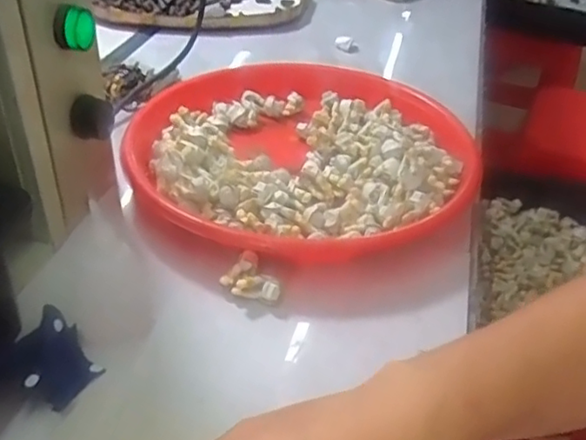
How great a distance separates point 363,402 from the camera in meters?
0.25

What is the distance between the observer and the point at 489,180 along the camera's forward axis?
877mm

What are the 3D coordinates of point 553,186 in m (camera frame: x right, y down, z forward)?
(0.367, -0.047, 0.868)

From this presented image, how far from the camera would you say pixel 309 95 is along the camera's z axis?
0.66m

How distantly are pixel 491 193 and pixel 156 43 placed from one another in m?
0.51

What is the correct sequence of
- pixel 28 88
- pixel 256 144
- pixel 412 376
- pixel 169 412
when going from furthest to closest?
pixel 256 144 > pixel 28 88 > pixel 169 412 > pixel 412 376

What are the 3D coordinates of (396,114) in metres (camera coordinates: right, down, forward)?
(0.101, -0.103, 0.604)

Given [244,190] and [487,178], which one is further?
[487,178]

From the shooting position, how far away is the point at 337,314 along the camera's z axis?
1.353 feet

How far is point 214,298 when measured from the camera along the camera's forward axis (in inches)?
16.42

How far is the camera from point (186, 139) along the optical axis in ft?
1.75

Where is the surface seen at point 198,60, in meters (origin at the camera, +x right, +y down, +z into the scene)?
(-0.119, -0.202, 0.793)

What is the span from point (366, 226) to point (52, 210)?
22.0 cm

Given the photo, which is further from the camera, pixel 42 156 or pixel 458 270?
pixel 458 270

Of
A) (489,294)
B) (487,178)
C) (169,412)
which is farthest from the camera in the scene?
(487,178)

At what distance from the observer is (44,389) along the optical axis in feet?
1.14

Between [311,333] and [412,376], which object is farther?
[311,333]

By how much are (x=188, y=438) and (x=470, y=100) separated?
516 mm

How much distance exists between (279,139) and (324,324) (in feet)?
0.79

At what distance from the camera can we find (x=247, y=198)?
472 mm

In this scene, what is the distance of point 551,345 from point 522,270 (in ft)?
1.78

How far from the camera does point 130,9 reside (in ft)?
2.62

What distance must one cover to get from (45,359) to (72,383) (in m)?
0.02
